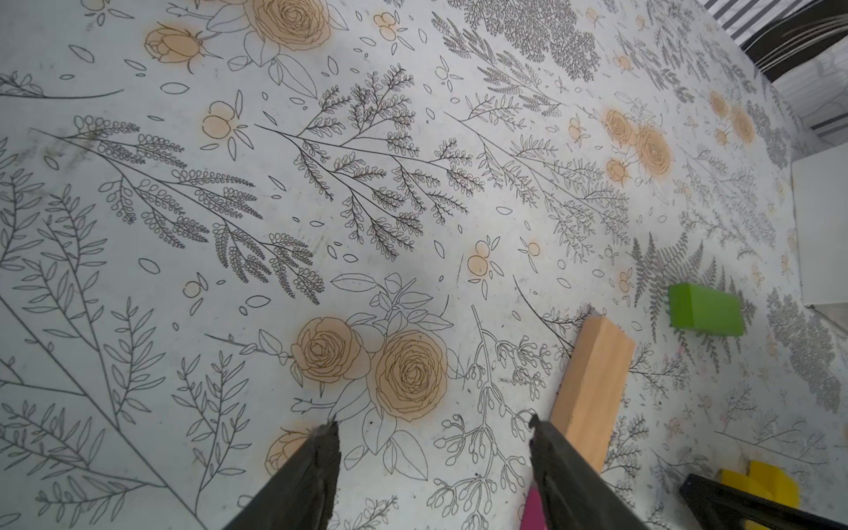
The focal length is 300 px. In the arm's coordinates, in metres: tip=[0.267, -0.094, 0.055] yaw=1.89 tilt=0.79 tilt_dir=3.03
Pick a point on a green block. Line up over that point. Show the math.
Green block: pixel (705, 310)
Spot straight below the gripper: (389, 407)
Error right in the image ≈ 0.229 m
Error up in the image ≈ 0.048 m
Image right, in the arm's axes = (cos(yaw), sin(yaw)) = (cos(1.89), sin(1.89)) = (-0.314, 0.949)
Image up, in the arm's axes = (-sin(yaw), cos(yaw)) = (-0.949, -0.314)
Move = error right × image right + error up × image up = 0.229 × (-0.314, 0.949) + 0.048 × (-0.949, -0.314) = (-0.117, 0.202) m
New position = tip + move = (0.267, -0.094) + (-0.117, 0.202) = (0.150, 0.108) m
Length of the move = √((-0.117)² + 0.202²) = 0.233 m
Lined up already (within 0.02 m)? 0.233 ≥ 0.02, so no
